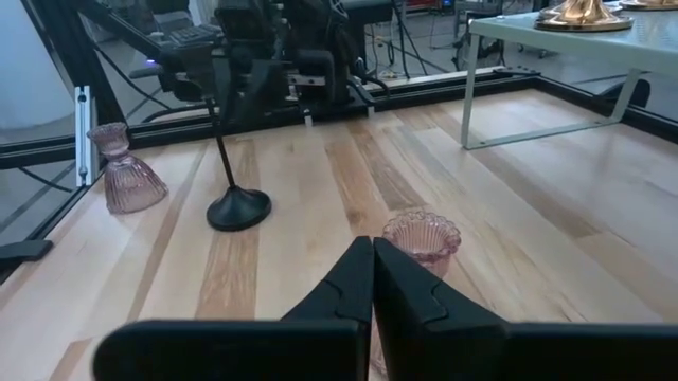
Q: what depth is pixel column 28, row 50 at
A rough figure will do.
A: approximately 288 cm
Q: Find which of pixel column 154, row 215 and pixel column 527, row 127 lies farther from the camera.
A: pixel column 527, row 127
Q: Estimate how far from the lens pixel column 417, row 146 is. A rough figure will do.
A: approximately 47 cm
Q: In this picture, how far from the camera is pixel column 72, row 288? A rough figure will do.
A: approximately 29 cm
